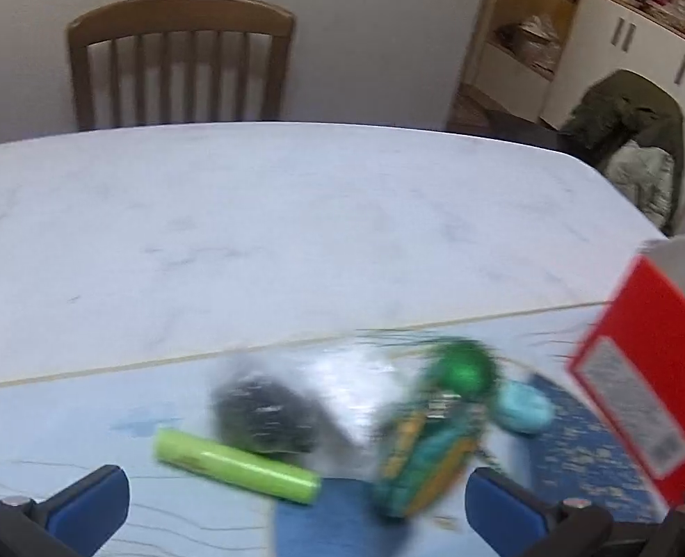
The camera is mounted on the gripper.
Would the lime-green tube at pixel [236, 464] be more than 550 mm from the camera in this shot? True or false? false
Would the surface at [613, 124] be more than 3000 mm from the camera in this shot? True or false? false
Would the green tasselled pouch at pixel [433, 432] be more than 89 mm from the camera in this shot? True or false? true
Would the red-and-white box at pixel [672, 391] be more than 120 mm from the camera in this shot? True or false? true
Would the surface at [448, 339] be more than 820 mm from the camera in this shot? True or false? false
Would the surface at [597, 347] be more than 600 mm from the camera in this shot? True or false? false
